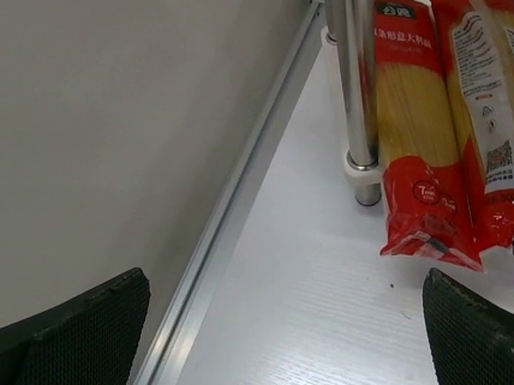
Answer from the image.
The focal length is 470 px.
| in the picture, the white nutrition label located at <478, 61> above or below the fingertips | above |
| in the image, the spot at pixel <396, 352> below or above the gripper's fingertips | below |
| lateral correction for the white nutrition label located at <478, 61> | right |
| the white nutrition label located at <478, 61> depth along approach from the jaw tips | 27.9 cm |
